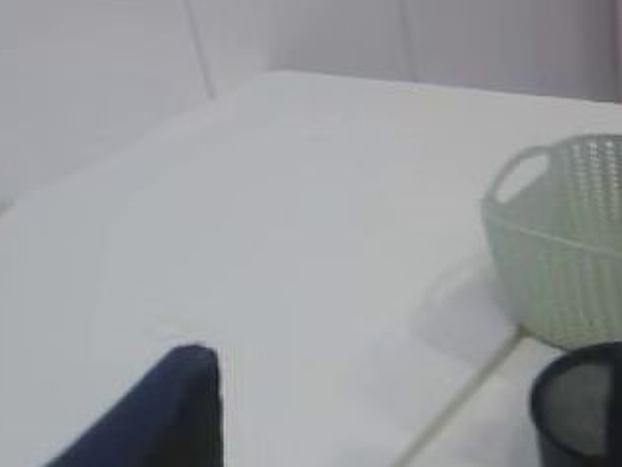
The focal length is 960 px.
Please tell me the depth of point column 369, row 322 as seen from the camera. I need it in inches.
27.6 in
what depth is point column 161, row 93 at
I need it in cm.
115.4 cm
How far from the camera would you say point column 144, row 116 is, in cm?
114.1 cm
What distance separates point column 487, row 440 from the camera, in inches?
22.3 in
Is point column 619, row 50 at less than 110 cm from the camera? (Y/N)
N
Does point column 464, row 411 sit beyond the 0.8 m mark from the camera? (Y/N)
N
